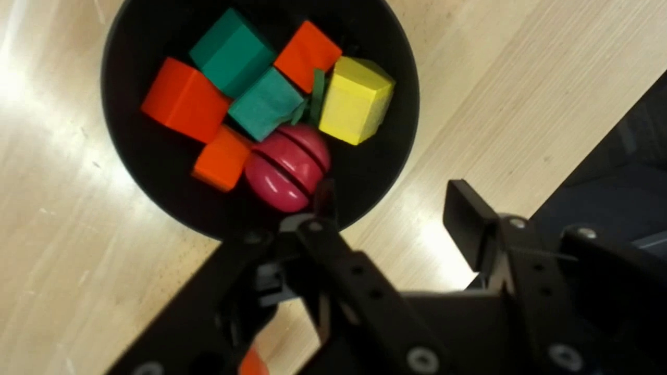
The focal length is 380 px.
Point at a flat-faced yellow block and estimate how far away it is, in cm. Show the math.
Pixel: (360, 92)
Edge pixels: (345, 141), (369, 61)
Span in pixels = sqrt((369 - 345)**2 + (141 - 61)**2) = 84 px
Real span ~ 5.0 cm
Distance = focal length * real span / span in pixels = 380 * 5.0 / 84 = 22.6 cm
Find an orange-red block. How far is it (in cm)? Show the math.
Pixel: (186, 104)
Edge pixels: (174, 130), (202, 73)
Span in pixels = sqrt((202 - 174)**2 + (130 - 73)**2) = 64 px
Real span ~ 3.6 cm
Distance = focal length * real span / span in pixels = 380 * 3.6 / 64 = 21.4 cm
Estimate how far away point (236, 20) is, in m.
0.213
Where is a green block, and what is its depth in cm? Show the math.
Pixel: (232, 55)
Edge pixels: (209, 79), (256, 30)
Span in pixels = sqrt((256 - 209)**2 + (79 - 30)**2) = 68 px
Real span ~ 3.8 cm
Distance = focal length * real span / span in pixels = 380 * 3.8 / 68 = 21.2 cm
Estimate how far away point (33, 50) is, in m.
0.243
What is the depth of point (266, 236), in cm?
11.6
